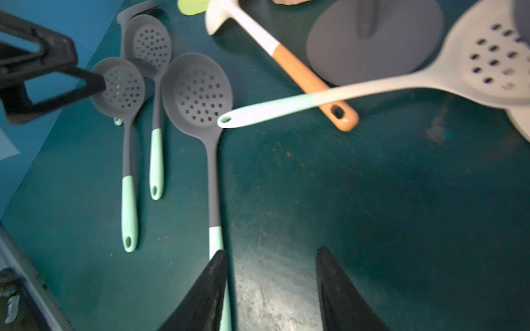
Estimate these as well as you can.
Ignoring sideways offset, the mint handle at (216, 237) is ahead of the fingertips along the gripper's pointing direction by 83 mm.
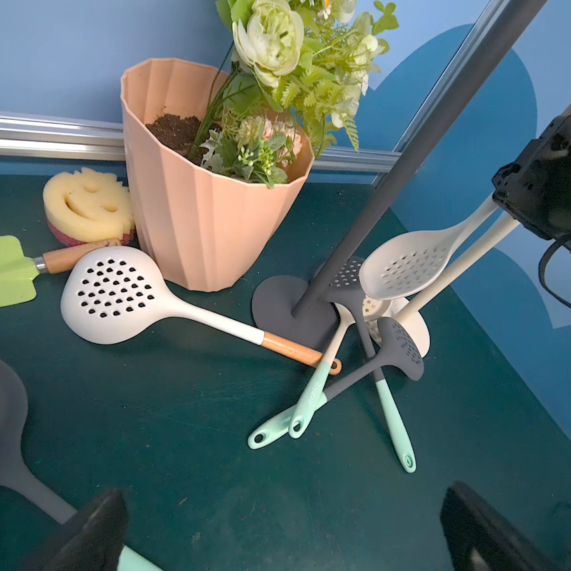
Ignoring sideways offset, the white skimmer at (406, 267) is ahead of the fingertips along the gripper's pointing direction by 298 mm.
